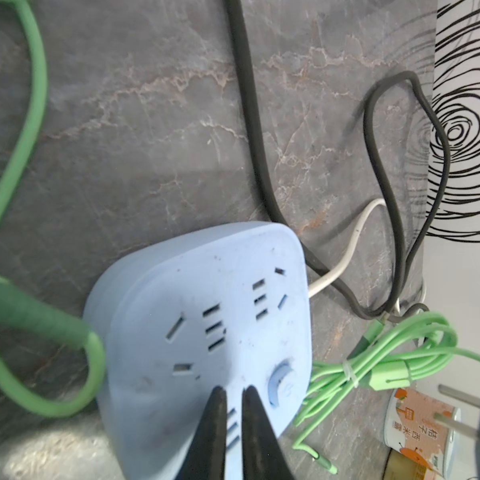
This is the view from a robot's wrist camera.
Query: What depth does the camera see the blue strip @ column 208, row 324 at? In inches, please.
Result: 3.7 inches
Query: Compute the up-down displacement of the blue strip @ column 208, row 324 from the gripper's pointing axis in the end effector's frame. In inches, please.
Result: 0.9 inches up
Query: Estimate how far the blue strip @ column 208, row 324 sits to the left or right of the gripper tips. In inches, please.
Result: 0.4 inches left
